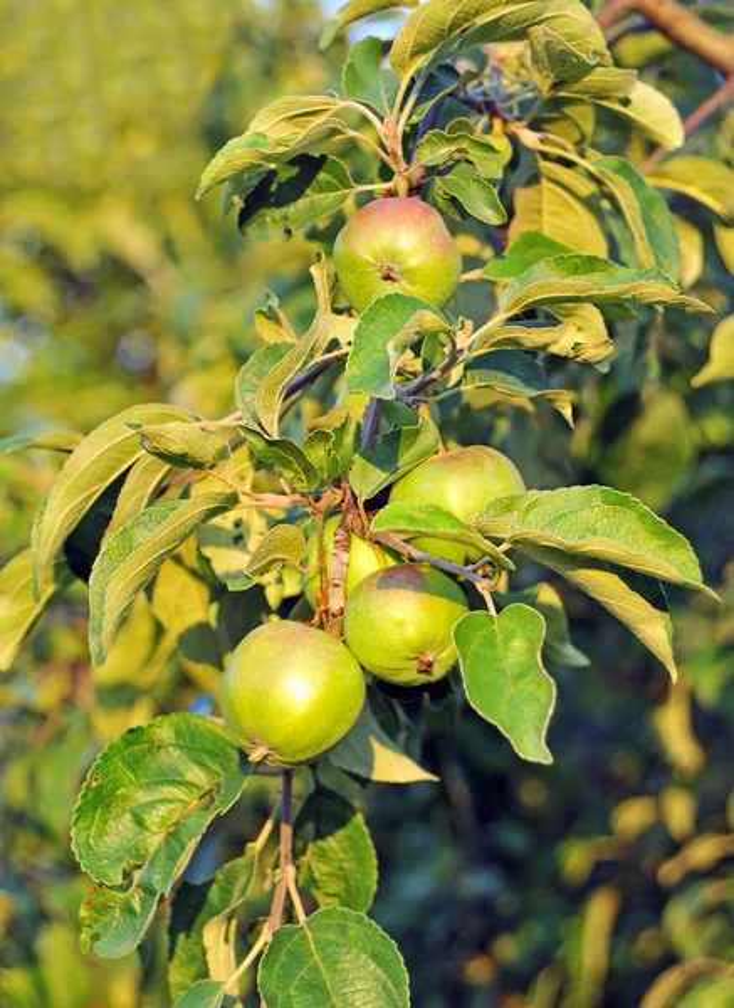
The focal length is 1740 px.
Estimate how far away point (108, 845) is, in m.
0.688
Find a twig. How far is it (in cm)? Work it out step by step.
Location: (284, 854)
Endpoints: (266, 939), (291, 770)
Span in the image = √((291 - 266)² + (939 - 770)²) = 171 px
True span ≈ 6.9 cm
Distance from the camera = focal length × true span / span in the image = 1740 × 6.9 / 171 = 70.2 cm
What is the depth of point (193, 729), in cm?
72.9
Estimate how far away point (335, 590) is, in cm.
66.6
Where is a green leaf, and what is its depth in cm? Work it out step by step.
Location: (148, 820)
Endpoints: (84, 950), (199, 718)
Span in the image = √((199 - 84)² + (950 - 718)²) = 259 px
True span ≈ 10.4 cm
Distance from the camera = focal length × true span / span in the image = 1740 × 10.4 / 259 = 69.9 cm
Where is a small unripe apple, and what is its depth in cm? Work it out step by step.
Location: (291, 693)
Endpoints: (249, 756), (330, 634)
Span in the image = √((330 - 249)² + (756 - 634)²) = 146 px
True span ≈ 5.4 cm
Distance from the camera = focal length × true span / span in the image = 1740 × 5.4 / 146 = 64.4 cm
